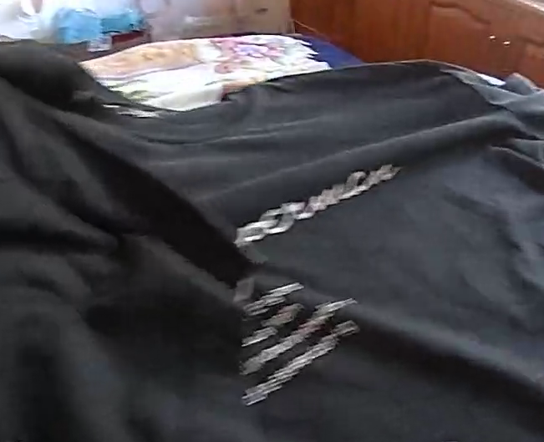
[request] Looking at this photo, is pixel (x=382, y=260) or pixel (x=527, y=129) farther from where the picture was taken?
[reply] Pixel (x=527, y=129).
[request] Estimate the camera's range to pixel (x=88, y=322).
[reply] 0.174m.
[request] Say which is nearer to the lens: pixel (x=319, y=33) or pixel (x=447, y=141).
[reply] Pixel (x=447, y=141).
